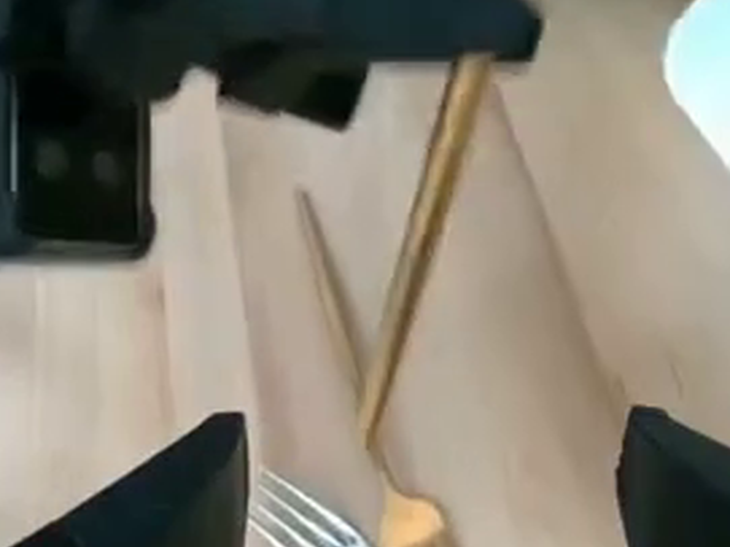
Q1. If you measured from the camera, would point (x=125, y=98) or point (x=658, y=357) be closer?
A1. Point (x=125, y=98).

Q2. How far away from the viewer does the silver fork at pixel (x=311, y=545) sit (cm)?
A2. 31.6 centimetres.

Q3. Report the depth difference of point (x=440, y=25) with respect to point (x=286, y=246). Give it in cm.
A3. -23.0 centimetres.

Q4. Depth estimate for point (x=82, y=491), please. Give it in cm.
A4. 39.7 centimetres.

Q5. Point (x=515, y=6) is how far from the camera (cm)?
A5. 15.4 centimetres.

